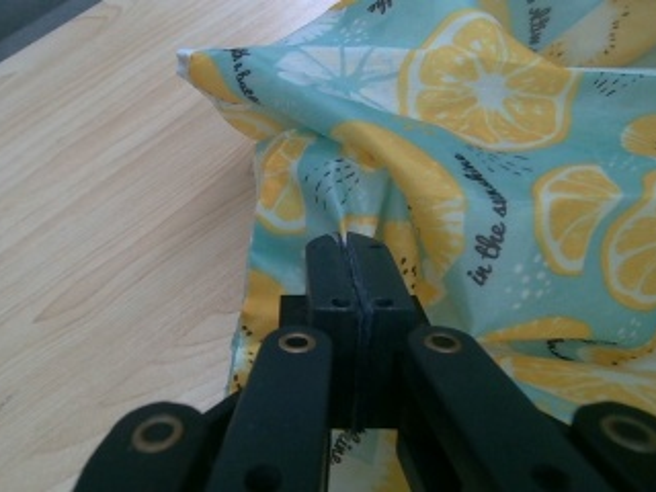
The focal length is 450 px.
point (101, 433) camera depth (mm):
179
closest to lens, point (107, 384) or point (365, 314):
point (365, 314)
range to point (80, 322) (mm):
199
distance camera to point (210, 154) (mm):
234
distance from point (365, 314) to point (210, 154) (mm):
179
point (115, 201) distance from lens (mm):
225
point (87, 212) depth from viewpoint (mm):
223
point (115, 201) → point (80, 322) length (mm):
65
